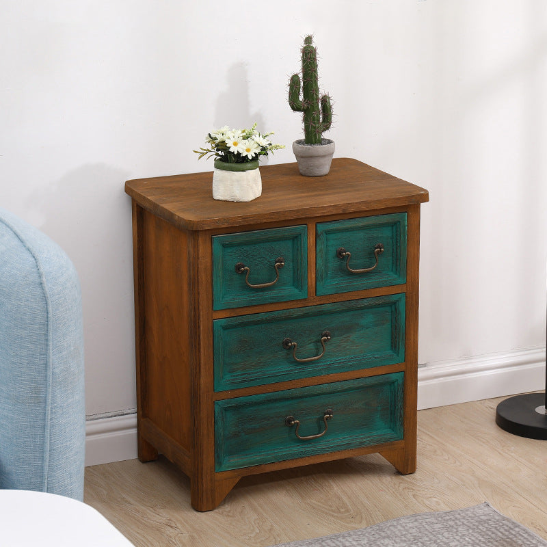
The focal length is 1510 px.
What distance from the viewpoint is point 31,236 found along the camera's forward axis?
2264 mm

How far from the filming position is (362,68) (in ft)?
14.2

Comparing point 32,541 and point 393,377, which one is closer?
point 32,541

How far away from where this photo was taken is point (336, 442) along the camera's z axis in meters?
3.93

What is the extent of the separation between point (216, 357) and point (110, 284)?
637 millimetres

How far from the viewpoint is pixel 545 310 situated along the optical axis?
5.04 m

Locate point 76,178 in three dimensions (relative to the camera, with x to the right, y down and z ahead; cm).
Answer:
(-51, -25, 393)

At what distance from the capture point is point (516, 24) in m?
4.56

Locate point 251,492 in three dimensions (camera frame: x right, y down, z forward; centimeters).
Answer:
(-6, 57, 395)

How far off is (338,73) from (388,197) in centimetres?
70

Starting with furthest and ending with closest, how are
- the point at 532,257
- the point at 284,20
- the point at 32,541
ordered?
the point at 532,257 > the point at 284,20 > the point at 32,541

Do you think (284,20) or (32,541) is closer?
(32,541)

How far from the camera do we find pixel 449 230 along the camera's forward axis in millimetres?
4702

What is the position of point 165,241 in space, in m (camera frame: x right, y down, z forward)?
(-0.27, -0.08, 3.78)

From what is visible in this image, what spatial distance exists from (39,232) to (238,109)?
1821 mm

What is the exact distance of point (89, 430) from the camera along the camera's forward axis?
419 cm

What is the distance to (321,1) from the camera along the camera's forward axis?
4.16 meters

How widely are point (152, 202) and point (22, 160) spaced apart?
0.39 meters

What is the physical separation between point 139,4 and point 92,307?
32.8 inches

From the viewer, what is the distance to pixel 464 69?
14.8 ft

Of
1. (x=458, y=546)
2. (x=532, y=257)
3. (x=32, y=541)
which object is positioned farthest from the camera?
(x=532, y=257)

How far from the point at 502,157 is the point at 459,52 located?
41 centimetres

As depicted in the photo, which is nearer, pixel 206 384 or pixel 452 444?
pixel 206 384
